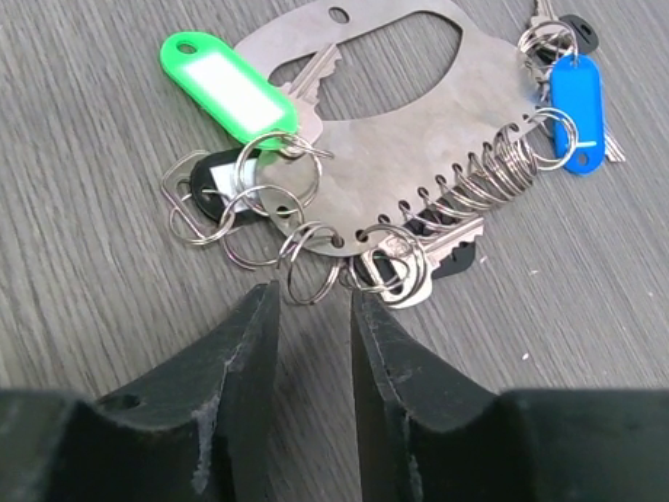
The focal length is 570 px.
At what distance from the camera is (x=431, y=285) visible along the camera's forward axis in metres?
0.18

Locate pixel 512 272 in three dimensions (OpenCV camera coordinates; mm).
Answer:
(62, 8, 199)

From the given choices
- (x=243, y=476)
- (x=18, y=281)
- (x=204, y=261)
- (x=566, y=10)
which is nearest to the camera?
(x=243, y=476)

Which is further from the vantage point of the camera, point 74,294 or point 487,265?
point 487,265

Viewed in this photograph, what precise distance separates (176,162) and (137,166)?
0.035ft

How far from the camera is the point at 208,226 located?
0.15m

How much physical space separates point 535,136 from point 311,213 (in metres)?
0.12

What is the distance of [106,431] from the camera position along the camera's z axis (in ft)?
0.14

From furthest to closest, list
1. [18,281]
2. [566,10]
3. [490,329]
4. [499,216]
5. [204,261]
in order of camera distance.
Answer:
[566,10] → [499,216] → [490,329] → [204,261] → [18,281]

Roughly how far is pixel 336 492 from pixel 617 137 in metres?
0.20

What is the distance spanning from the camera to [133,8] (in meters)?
0.17

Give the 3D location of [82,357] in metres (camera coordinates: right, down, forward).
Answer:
(-0.057, 0.024, 0.128)

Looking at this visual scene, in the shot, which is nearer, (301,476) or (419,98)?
(301,476)

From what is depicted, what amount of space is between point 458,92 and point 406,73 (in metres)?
0.02

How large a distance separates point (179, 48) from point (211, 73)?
15 mm

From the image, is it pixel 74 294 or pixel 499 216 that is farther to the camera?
pixel 499 216

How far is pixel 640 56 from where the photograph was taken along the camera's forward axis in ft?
0.97

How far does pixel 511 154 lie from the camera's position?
0.21m

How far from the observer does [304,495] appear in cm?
14.1

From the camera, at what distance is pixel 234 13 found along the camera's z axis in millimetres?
183

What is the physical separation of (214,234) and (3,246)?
0.05 meters

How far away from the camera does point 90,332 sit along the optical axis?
0.13m

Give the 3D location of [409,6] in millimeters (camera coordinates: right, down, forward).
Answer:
(30, -97, 223)
